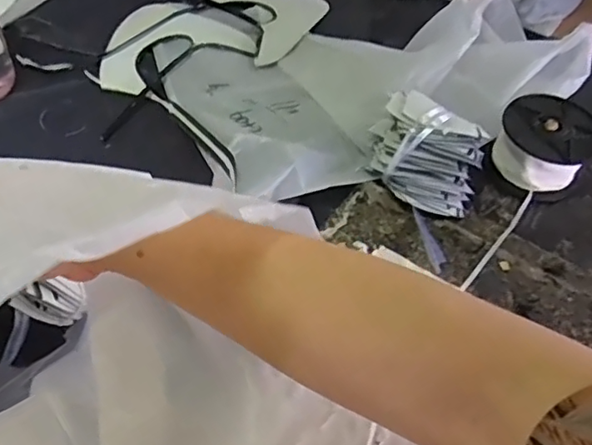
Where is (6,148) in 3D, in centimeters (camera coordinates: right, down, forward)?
(-32.7, -8.1, 60.7)

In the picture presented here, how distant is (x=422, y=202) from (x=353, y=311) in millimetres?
346

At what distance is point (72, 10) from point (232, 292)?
0.66m

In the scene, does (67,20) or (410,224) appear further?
(67,20)

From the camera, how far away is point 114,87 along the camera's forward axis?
2.272ft

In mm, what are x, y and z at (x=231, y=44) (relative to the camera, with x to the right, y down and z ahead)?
(-88, -225, 752)

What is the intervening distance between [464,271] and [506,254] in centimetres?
4.8

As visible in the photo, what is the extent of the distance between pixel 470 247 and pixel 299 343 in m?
0.35

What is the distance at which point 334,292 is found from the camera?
0.25 metres

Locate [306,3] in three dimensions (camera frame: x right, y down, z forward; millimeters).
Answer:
(7, -296, 825)

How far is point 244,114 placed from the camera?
26.42 inches

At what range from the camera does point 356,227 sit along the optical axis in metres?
0.57

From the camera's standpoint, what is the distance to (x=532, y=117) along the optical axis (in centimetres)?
62.1

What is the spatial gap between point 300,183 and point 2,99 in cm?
38.0

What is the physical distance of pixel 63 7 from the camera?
0.77 m

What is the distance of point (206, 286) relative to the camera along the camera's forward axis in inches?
10.56

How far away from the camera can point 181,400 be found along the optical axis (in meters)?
0.29

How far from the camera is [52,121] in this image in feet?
2.13

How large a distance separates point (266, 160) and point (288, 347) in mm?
340
